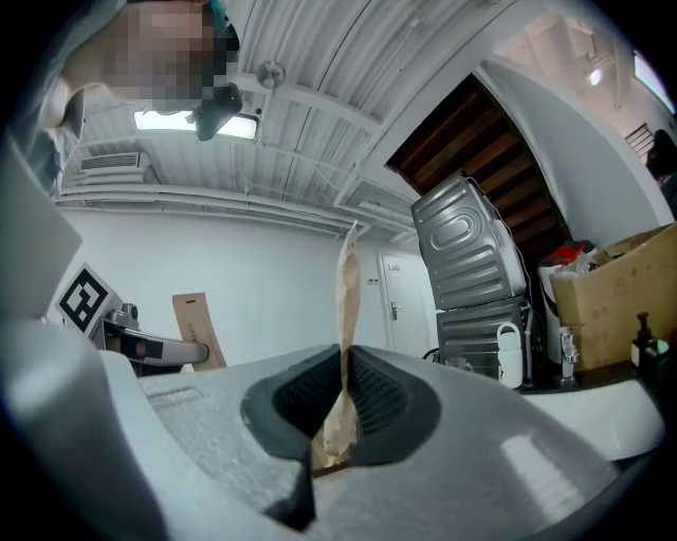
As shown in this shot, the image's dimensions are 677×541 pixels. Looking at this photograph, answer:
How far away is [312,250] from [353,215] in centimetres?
83.3

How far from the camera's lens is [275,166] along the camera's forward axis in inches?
65.34

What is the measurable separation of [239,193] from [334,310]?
6.389 ft

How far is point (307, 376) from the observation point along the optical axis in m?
0.07

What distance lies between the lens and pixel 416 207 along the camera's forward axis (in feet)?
3.79

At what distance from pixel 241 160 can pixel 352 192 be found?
1425 millimetres

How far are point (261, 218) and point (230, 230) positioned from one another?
480 mm

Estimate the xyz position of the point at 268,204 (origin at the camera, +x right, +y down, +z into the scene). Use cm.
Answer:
(-91.7, -74.1, 178.0)

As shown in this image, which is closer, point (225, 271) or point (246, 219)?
point (225, 271)

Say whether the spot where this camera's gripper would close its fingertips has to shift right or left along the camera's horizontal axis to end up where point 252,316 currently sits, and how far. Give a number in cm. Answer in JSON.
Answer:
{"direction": "left", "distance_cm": 108.5}

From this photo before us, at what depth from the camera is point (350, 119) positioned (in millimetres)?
1118

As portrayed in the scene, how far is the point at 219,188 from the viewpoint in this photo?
5.726 feet

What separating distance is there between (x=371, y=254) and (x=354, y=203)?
0.96m

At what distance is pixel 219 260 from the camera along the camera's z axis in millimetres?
1724

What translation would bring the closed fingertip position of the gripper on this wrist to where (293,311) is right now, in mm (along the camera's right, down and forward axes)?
(-633, 545, 1858)

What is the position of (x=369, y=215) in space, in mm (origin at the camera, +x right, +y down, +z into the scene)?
(382, -720, 2223)

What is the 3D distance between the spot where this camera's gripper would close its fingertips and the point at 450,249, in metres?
1.06

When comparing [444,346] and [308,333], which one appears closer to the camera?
[444,346]

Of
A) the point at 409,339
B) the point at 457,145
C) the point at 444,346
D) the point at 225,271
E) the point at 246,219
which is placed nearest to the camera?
the point at 444,346

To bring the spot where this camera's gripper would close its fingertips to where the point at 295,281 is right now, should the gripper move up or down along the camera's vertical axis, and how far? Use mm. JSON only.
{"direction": "down", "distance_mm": 174}

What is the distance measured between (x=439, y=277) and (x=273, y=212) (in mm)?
1949

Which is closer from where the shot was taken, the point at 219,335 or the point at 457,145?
the point at 457,145

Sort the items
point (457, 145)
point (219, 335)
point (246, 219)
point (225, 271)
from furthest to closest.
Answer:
point (246, 219) > point (225, 271) > point (219, 335) > point (457, 145)

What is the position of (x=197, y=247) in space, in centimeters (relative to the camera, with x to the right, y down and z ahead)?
(-186.5, -21.9, 161.8)

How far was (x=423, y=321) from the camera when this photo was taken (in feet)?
9.50

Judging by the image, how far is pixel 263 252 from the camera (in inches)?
79.85

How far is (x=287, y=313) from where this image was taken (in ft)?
6.29
